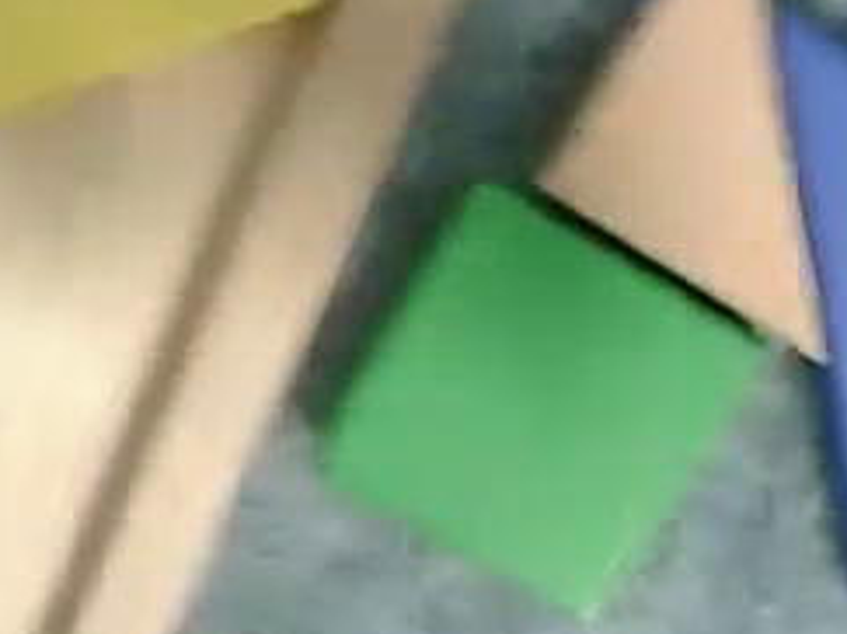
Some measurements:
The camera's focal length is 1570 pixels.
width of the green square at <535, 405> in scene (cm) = 3.6
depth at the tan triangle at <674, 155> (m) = 0.157
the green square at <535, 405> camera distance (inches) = 6.5
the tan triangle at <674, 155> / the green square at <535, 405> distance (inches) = 1.1
